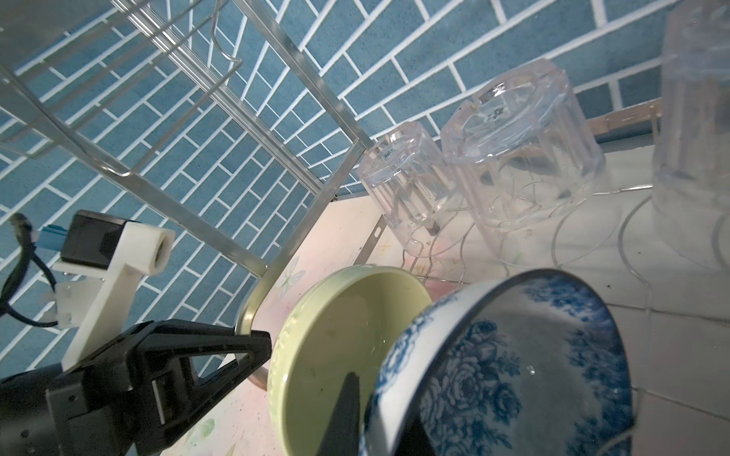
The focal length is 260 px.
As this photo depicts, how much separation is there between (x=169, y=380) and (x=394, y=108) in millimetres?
383

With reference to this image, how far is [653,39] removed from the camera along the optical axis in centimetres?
19.8

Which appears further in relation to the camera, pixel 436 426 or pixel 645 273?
pixel 645 273

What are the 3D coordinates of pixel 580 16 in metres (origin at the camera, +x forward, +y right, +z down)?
(0.208, 0.169, -0.169)

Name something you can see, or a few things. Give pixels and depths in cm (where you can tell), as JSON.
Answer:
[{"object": "blue-white patterned bowl", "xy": [533, 376], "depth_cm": 12.6}, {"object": "pale-green bowl", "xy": [335, 347]}]

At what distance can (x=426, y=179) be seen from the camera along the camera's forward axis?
20.5 cm

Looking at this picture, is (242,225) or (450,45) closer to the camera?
(450,45)

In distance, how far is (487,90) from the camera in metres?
0.16

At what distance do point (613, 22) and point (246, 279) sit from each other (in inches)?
28.17

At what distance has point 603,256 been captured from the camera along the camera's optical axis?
0.19m

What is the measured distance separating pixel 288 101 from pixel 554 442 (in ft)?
1.89

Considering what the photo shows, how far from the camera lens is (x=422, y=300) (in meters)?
0.17

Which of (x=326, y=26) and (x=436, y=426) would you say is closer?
(x=436, y=426)

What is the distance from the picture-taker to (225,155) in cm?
60.9

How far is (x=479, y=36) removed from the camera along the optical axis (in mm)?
255

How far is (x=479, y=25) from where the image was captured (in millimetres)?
248

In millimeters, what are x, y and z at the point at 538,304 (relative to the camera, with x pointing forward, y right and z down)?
(106, 69, 25)

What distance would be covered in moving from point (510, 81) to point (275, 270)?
20.4 centimetres
